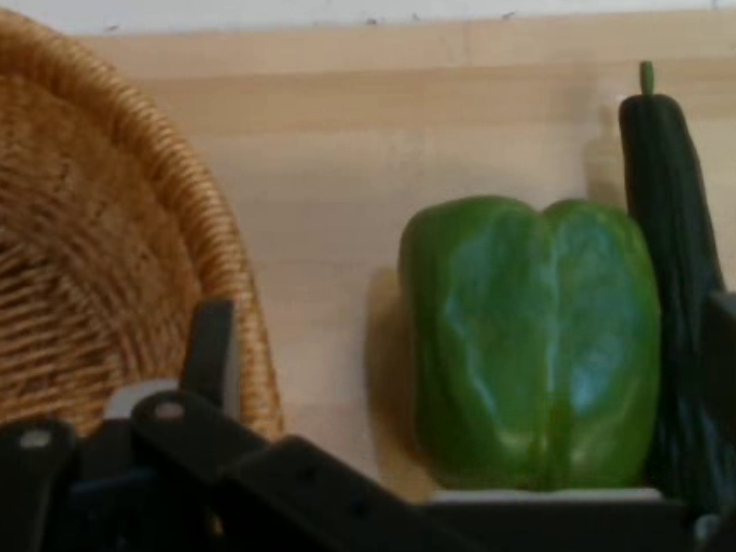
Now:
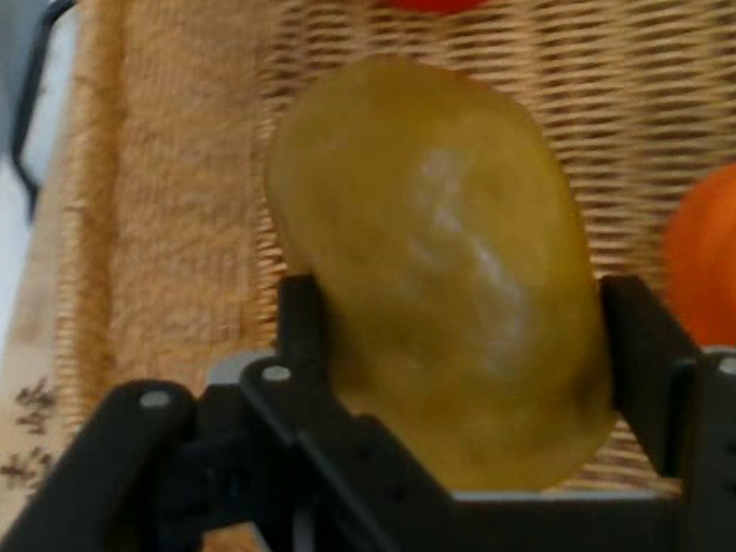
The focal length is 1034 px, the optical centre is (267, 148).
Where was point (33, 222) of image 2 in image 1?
out of view
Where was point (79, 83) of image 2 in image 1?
out of view
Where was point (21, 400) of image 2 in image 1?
out of view
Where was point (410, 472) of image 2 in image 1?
on the gripper
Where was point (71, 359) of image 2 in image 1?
out of view
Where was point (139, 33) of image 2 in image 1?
out of view
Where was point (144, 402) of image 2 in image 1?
on the gripper
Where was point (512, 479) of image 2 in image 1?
out of view
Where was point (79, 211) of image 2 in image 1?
out of view
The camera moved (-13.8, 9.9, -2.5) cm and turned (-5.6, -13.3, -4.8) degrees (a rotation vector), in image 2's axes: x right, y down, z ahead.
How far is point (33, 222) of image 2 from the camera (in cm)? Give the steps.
In image 1: out of view, so can't triangulate
Depth ≈ 40.4 cm
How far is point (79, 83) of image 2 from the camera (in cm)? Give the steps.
In image 1: out of view, so can't triangulate
Depth ≈ 32.9 cm
